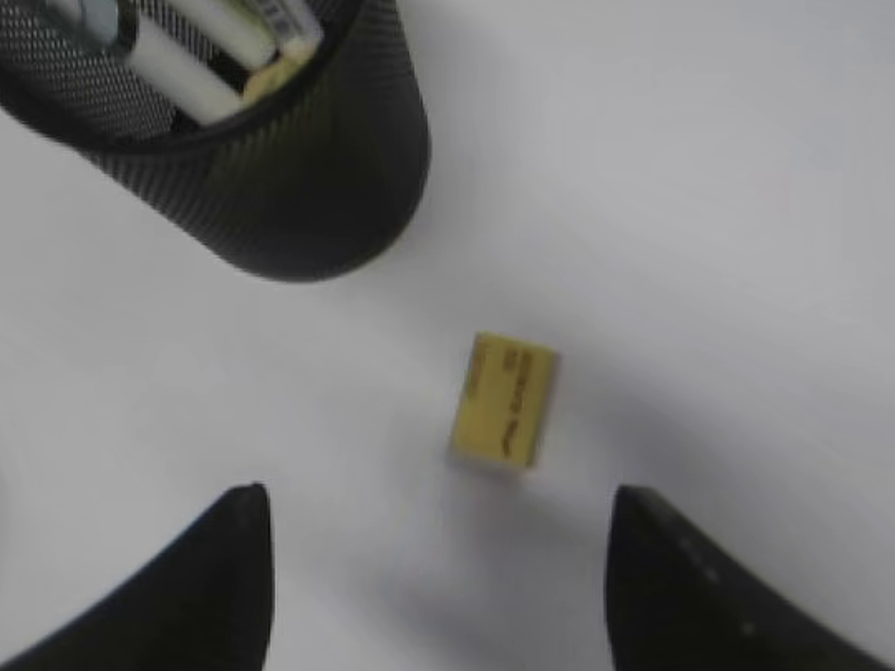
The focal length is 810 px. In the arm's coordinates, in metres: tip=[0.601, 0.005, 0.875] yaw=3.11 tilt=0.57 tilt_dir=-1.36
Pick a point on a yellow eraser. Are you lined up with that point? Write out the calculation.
Yellow eraser: at (498, 426)
Where the gripper would land: (485, 513)
Gap right in the picture ≈ 0.004 m
Gap up in the picture ≈ 0.022 m
Picture right, in the arm's axes = (cos(yaw), sin(yaw)) = (cos(3.11), sin(3.11)) = (-1.000, 0.032)
Picture up, in the arm's axes = (-sin(yaw), cos(yaw)) = (-0.032, -1.000)
Move = gap right × picture right + gap up × picture up = 0.004 × (-1.000, 0.032) + 0.022 × (-0.032, -1.000) = (-0.005, -0.022) m
New position = tip + move = (0.601, 0.005) + (-0.005, -0.022) = (0.596, -0.017) m
Length of the move = √((-0.005)² + (-0.022)²) = 0.023 m
Lined up (within 0.02 m)? 0.023 ≥ 0.02, so no
